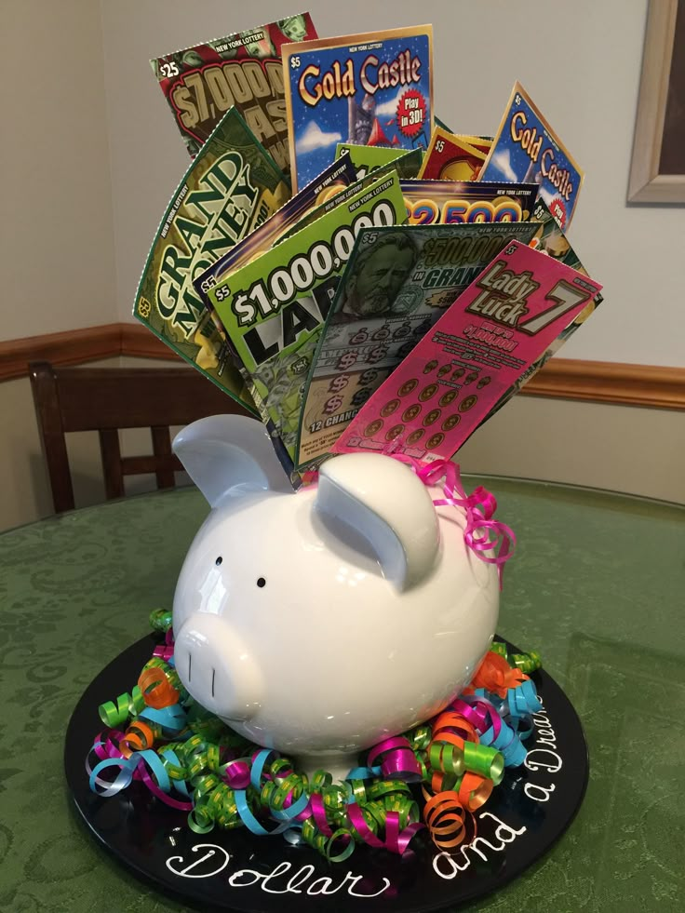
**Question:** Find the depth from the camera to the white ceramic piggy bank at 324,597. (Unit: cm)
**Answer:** 68.2 cm.

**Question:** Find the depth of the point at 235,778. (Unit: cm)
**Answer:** 71.9 cm.

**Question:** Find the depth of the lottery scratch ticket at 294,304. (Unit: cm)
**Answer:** 67.6 cm.

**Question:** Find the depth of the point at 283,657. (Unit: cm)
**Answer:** 68.0 cm.

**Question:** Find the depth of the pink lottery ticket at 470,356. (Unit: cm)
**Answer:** 72.6 cm.

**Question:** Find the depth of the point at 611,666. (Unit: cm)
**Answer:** 91.1 cm.

